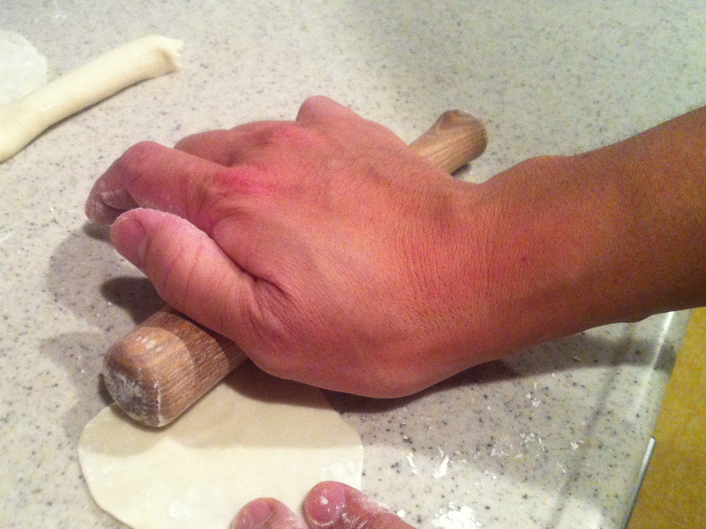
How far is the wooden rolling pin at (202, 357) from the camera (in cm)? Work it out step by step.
Opposite edges: (114, 404), (476, 117)
Physical size ≈ 13.4 cm
Size in pixels = √((476 − 114)² + (404 − 117)²) = 462 px
Focal length ≈ 780 px
Distance from the camera = focal length × physical size / size in pixels = 780 × 13.4 / 462 = 22.6 cm
